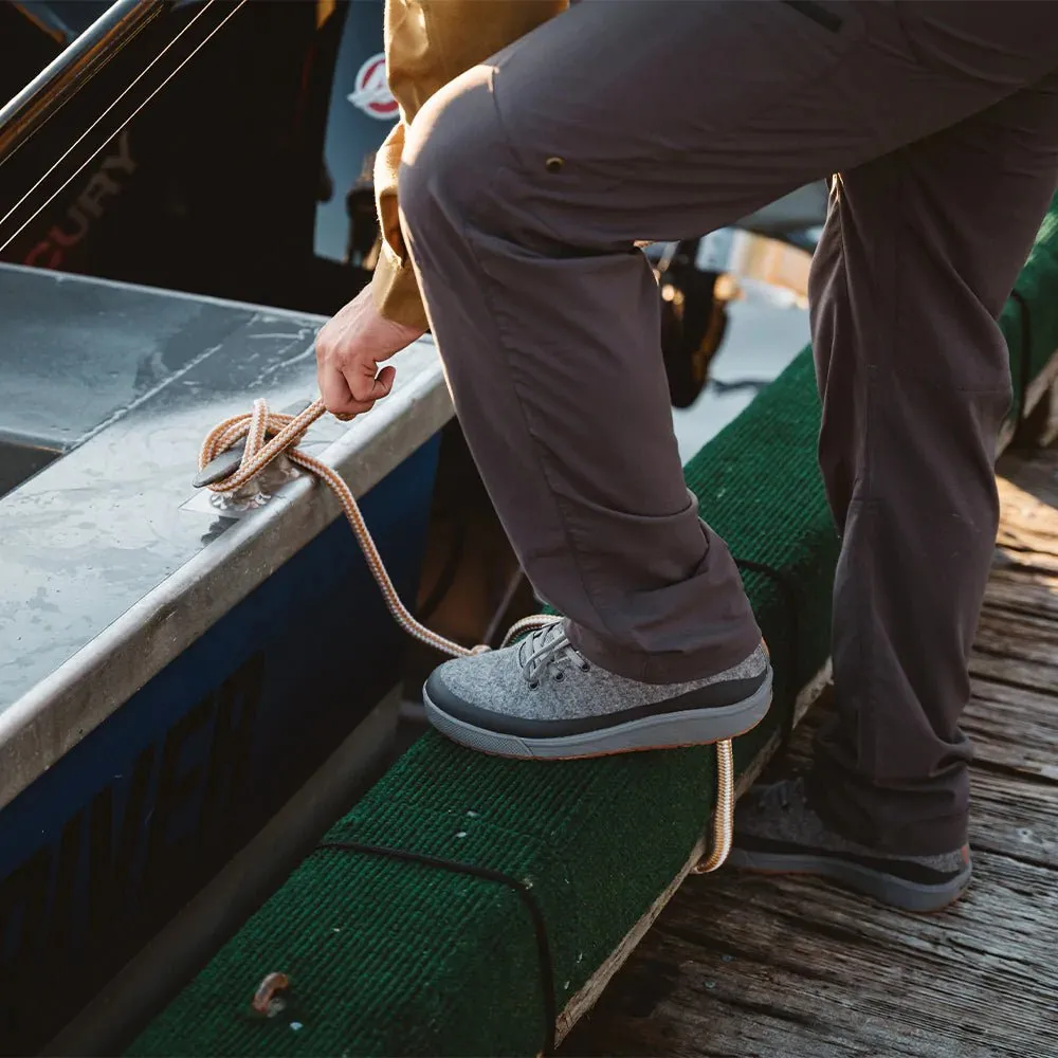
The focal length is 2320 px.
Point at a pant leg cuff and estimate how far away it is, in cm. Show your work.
Pixel: (666, 660)
Edge pixels: (570, 641), (748, 656)
Size in pixels = √((748 - 570)² + (656 - 641)²) = 179 px
Physical size ≈ 14.9 cm
Distance = focal length · physical size / size in pixels = 2320 · 14.9 / 179 = 193.1 cm
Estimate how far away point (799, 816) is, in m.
2.248
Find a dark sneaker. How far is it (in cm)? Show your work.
Pixel: (585, 704)
Edge pixels: (423, 697), (769, 704)
Size in pixels = √((769 - 423)² + (704 - 697)²) = 346 px
Physical size ≈ 29.8 cm
Distance = focal length · physical size / size in pixels = 2320 · 29.8 / 346 = 199.8 cm
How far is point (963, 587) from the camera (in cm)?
204.4
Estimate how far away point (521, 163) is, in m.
1.709
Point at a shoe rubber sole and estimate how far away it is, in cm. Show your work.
Pixel: (613, 733)
Edge pixels: (441, 733), (765, 714)
Size in pixels = √((765 - 441)² + (733 - 714)²) = 325 px
Physical size ≈ 27.9 cm
Distance = focal length · physical size / size in pixels = 2320 · 27.9 / 325 = 199.2 cm
